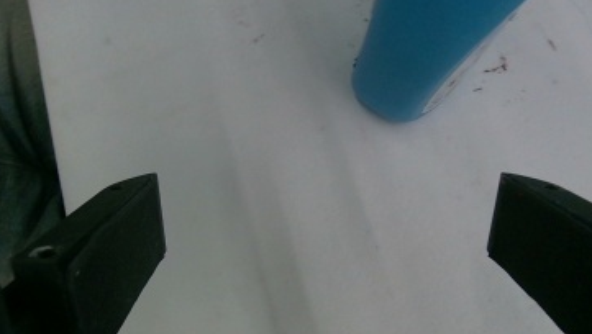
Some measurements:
Prompt: How far does the camera sit from the white sheet at (274, 216)? Give it in centimeters.
Response: 17.8 cm

Prompt: Based on this photo, what's the distance between the white sheet at (274, 216) and the spot at pixel (176, 48)? Give it in centimeters.
Response: 11.2 cm

Prompt: Report the depth value at the spot at pixel (287, 310). Give it in centimeters.
Response: 16.8 cm

